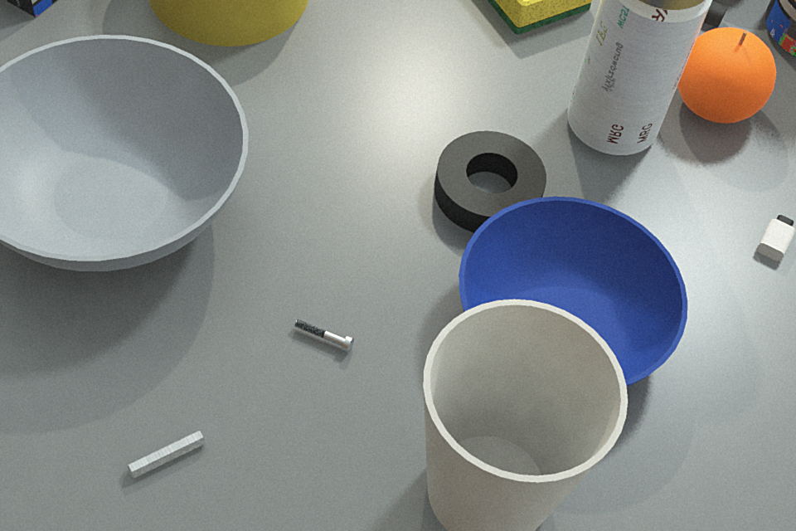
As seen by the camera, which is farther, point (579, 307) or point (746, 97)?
point (746, 97)

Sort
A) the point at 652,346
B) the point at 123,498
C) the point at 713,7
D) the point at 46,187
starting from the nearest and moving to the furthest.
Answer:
the point at 123,498 → the point at 652,346 → the point at 46,187 → the point at 713,7

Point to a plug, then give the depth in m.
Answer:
(777, 237), 0.706 m

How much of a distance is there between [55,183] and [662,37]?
366 mm

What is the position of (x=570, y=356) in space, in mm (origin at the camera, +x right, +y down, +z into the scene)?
(82, 43, 550)

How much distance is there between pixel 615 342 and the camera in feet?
2.17

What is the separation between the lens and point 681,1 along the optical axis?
634 mm

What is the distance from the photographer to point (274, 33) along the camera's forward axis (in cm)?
77.9

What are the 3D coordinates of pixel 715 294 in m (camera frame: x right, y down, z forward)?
(0.190, 0.018, 0.691)

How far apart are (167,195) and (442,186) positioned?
0.542 feet

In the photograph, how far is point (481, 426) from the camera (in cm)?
61.3

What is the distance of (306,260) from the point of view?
0.68 metres

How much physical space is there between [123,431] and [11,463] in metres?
0.06

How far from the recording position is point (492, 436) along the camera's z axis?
62.1cm

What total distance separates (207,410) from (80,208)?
0.505ft

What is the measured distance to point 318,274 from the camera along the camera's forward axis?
2.216 feet

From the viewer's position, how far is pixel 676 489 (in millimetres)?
617

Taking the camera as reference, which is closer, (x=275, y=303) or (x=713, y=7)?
(x=275, y=303)
